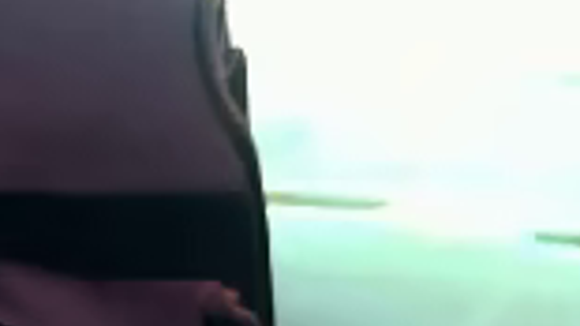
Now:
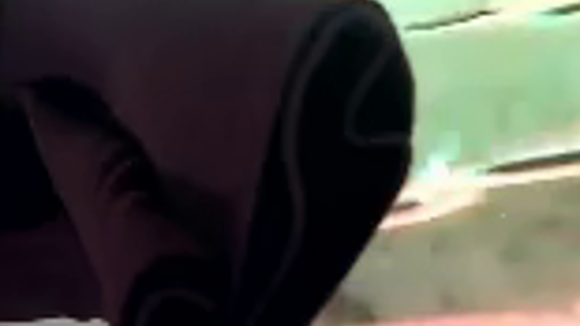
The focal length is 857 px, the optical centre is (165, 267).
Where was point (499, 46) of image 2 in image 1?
out of view
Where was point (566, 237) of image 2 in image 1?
out of view
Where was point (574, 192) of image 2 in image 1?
out of view
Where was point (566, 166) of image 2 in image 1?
out of view
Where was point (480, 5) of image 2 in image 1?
out of view
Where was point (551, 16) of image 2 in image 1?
out of view
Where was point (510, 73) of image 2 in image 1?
out of view
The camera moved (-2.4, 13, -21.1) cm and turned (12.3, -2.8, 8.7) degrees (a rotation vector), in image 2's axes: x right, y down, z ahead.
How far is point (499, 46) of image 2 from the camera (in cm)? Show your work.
Same point in image 1: out of view, so can't triangulate
Depth ≈ 38.1 cm
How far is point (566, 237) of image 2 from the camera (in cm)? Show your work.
Same point in image 1: out of view, so can't triangulate
Depth ≈ 40.0 cm
